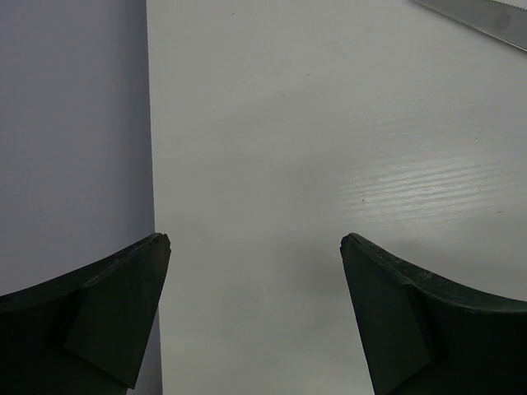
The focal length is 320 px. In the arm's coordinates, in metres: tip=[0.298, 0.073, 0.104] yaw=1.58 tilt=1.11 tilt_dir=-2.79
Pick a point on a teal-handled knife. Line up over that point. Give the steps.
Teal-handled knife: pixel (502, 20)
Where the gripper would land: (329, 237)
Offset right in the picture ≈ 0.107 m
Offset up in the picture ≈ 0.116 m
Picture right, in the arm's axes = (cos(yaw), sin(yaw)) = (cos(1.58), sin(1.58)) = (-0.009, 1.000)
Picture up, in the arm's axes = (-sin(yaw), cos(yaw)) = (-1.000, -0.009)
Move = offset right × picture right + offset up × picture up = 0.107 × (-0.009, 1.000) + 0.116 × (-1.000, -0.009) = (-0.117, 0.106) m
New position = tip + move = (0.298, 0.073) + (-0.117, 0.106) = (0.181, 0.179) m
Length of the move = √((-0.117)² + 0.106²) = 0.158 m
Lined up before the move (within 0.02 m)? 0.158 ≥ 0.02, so no
